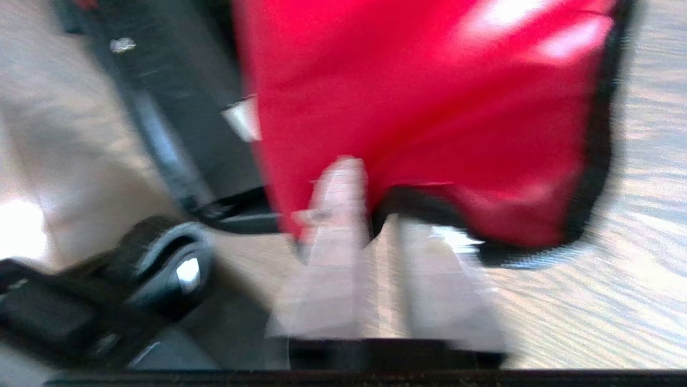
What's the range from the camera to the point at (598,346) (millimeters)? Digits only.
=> 387
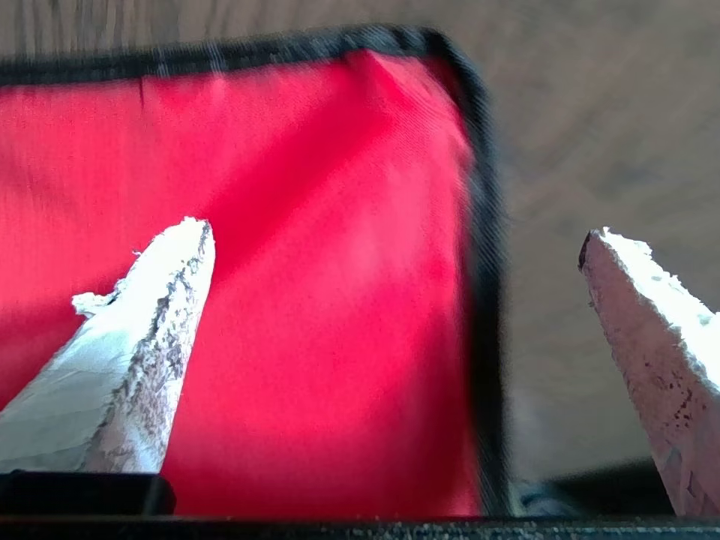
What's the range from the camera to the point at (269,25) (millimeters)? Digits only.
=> 174
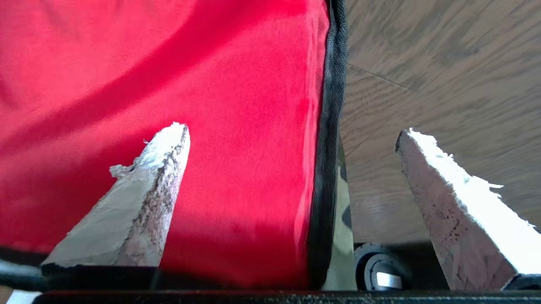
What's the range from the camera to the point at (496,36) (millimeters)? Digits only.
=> 182
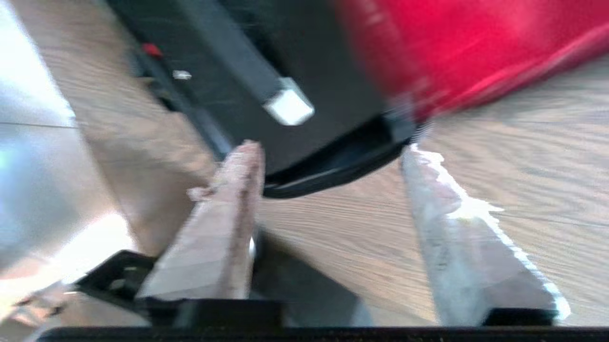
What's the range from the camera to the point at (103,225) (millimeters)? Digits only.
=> 816
